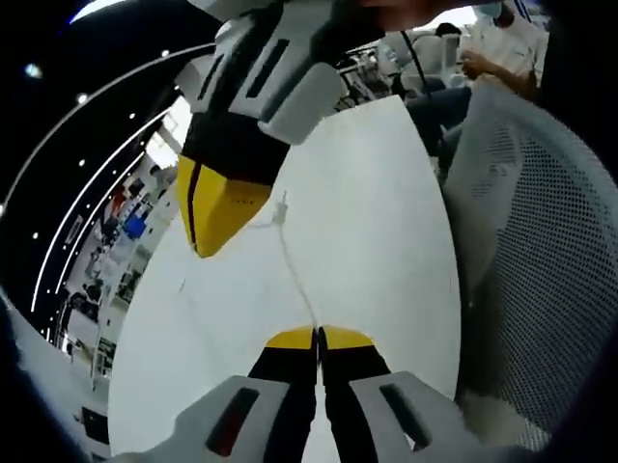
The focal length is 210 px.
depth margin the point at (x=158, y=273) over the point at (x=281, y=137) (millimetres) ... 552
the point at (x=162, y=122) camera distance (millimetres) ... 3997
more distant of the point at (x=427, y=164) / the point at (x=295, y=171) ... point at (x=295, y=171)
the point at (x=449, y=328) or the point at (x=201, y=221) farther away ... point at (x=449, y=328)
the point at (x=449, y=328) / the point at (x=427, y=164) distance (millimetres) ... 260
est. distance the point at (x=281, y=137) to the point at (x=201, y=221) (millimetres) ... 48
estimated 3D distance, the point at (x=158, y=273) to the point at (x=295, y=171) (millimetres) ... 650
